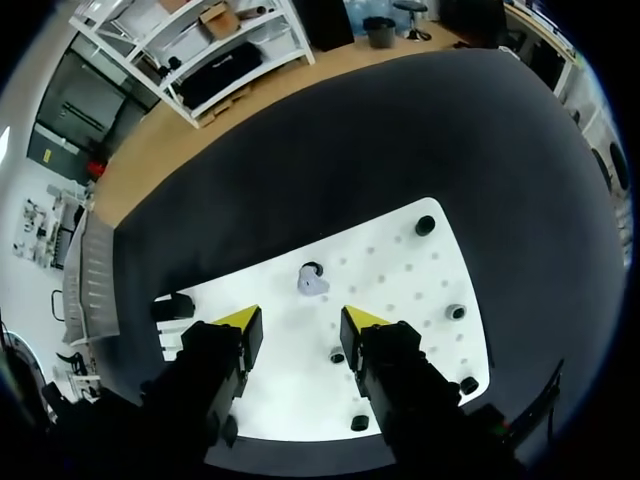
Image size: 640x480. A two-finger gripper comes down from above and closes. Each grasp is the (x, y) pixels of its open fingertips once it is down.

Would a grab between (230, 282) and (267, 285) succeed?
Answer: No

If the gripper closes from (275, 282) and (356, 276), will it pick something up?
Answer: Yes

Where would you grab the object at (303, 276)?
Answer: [[290, 278], [340, 279]]

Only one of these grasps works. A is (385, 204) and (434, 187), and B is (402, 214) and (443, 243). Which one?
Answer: B

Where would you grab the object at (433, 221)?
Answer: [[407, 210], [442, 241]]

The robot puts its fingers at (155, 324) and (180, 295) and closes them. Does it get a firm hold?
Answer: No

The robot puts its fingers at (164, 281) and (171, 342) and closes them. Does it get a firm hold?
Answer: Yes

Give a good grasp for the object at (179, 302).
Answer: [[174, 289], [181, 331]]

